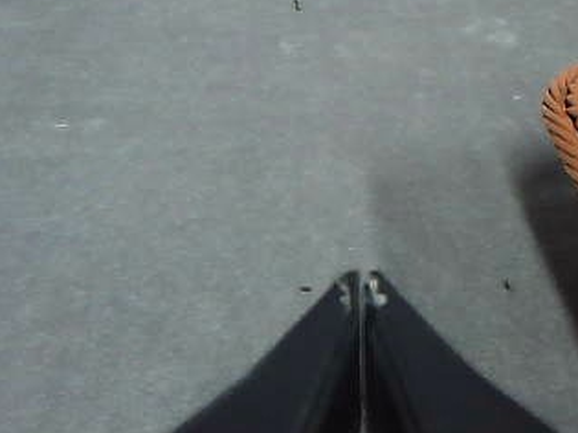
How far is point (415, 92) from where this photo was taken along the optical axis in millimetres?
410

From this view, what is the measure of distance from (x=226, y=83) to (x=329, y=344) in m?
0.33

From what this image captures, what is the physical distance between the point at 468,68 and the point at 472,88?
2.2 cm

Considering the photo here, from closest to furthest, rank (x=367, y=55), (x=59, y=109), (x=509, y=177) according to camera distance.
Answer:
(x=509, y=177)
(x=59, y=109)
(x=367, y=55)

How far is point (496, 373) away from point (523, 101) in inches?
6.81

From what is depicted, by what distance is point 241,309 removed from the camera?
0.30 metres

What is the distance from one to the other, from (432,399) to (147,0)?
45.9cm

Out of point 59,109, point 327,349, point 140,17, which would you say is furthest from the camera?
point 140,17

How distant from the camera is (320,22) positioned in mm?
478

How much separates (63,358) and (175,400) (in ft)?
0.14

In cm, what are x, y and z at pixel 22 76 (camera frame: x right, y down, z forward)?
(-13.7, -7.3, 44.2)

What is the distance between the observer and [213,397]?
271mm

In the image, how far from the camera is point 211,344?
0.29 metres

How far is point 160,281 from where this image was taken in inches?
12.35

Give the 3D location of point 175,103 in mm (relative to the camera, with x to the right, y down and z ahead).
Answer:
(-56, -56, 414)

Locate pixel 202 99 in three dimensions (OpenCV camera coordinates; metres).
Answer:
(-0.043, -0.058, 0.414)

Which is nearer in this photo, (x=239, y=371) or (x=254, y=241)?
(x=239, y=371)

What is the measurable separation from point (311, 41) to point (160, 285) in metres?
0.20

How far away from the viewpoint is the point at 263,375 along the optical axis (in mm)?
99

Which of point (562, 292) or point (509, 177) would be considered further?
point (509, 177)

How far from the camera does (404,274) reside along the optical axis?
307mm

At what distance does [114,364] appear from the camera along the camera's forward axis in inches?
11.23

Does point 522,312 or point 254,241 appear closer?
point 522,312
